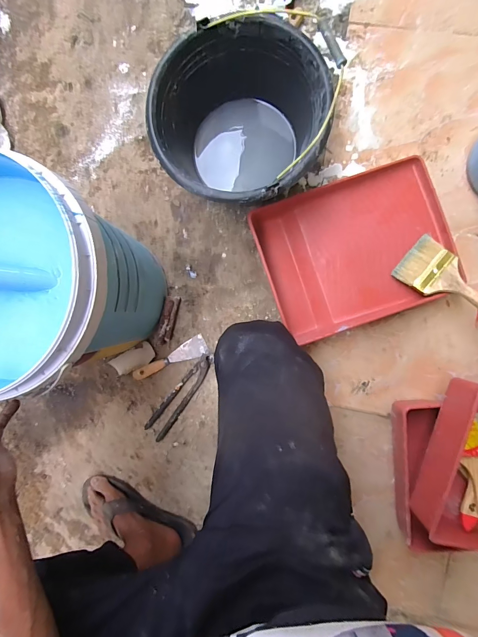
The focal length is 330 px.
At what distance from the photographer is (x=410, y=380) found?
2.275 feet

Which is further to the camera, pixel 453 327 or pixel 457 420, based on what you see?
pixel 453 327

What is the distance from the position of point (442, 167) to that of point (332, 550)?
73.2cm

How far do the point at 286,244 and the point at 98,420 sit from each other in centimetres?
57.8

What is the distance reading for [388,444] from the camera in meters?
0.695

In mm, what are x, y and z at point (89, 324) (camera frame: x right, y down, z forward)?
(-183, 7, 401)

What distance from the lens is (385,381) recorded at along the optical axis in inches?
27.23

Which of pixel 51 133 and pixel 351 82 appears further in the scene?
pixel 51 133

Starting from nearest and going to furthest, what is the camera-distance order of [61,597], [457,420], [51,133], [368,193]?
[61,597] → [457,420] → [368,193] → [51,133]

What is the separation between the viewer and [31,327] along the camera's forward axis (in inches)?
18.31

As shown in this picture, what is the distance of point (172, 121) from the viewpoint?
1.952 ft

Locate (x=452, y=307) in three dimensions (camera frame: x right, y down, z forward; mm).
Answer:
(442, -22, 678)

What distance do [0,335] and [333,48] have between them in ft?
2.127

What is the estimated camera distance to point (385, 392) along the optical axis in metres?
0.694

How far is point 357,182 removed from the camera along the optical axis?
2.136ft

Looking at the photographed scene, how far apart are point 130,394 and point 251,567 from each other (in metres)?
0.440

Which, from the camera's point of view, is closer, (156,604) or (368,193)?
(156,604)

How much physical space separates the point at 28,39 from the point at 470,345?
121.0cm

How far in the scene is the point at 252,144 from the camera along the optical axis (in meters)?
0.704

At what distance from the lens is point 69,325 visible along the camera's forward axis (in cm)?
37.9

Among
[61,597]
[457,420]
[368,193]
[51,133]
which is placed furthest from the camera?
[51,133]

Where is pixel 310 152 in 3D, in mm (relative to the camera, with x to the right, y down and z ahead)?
(113, -262, 517)

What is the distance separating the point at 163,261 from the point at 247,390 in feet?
1.334
